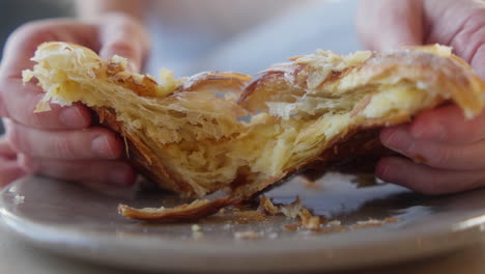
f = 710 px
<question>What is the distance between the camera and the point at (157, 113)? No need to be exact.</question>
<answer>Approx. 14 inches.</answer>
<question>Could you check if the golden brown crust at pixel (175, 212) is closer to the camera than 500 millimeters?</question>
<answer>Yes.</answer>
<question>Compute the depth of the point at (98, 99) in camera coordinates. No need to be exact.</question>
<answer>Approx. 14 inches.</answer>
